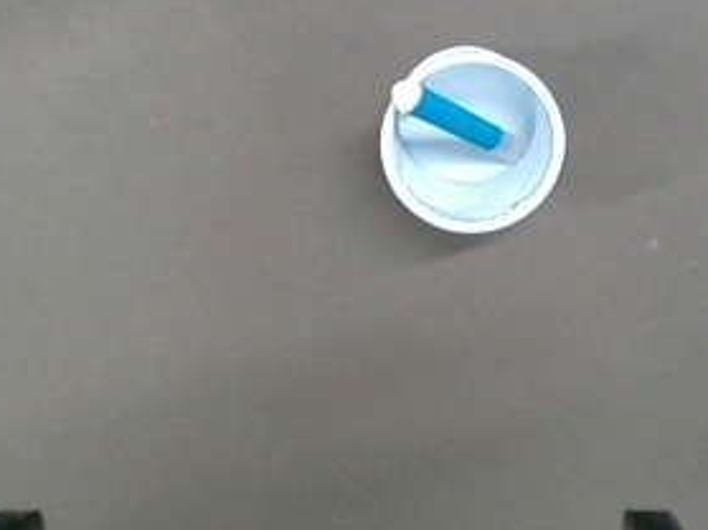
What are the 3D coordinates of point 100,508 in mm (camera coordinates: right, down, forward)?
(-167, 160, 664)

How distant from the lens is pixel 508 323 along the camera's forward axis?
1.982ft

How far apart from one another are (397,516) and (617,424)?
0.152m

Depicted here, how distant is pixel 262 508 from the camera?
2.138 feet

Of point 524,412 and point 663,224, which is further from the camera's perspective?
point 524,412

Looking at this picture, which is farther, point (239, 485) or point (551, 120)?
point (239, 485)

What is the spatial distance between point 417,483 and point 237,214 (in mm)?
206

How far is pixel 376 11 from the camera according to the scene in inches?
22.28

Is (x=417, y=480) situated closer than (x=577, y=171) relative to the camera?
No

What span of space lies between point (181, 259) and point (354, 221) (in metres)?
0.111

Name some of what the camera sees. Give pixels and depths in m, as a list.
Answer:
- blue marker (450, 117): 0.495 m

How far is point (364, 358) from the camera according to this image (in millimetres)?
619

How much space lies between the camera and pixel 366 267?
60.5cm

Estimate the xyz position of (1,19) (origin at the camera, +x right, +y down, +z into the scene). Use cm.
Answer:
(-21.3, -14.9, 59.0)

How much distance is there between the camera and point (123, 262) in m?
0.620

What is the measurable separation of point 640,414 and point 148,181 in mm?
336

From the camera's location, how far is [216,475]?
0.649 m

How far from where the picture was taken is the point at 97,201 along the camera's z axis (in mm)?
611
